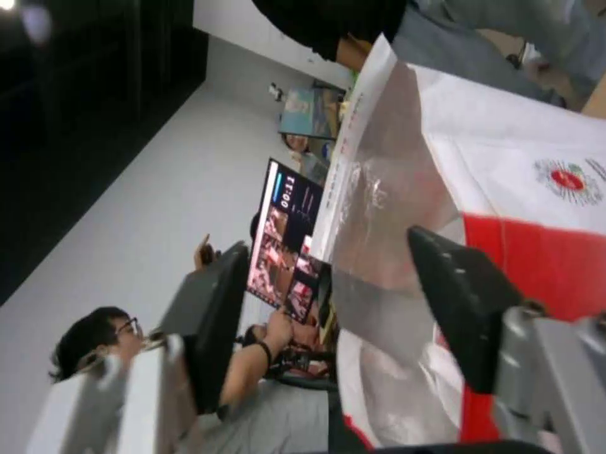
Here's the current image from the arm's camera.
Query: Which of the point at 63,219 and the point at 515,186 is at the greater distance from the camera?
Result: the point at 63,219
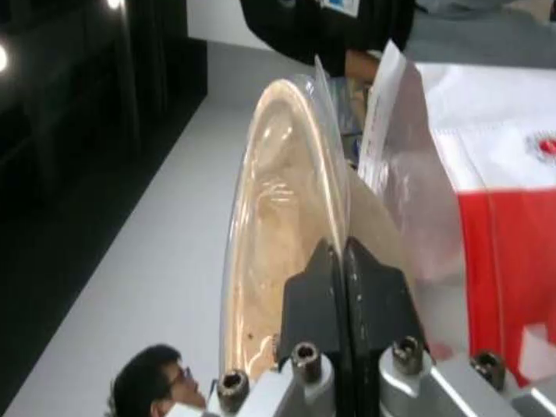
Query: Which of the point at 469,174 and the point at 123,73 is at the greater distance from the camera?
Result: the point at 123,73
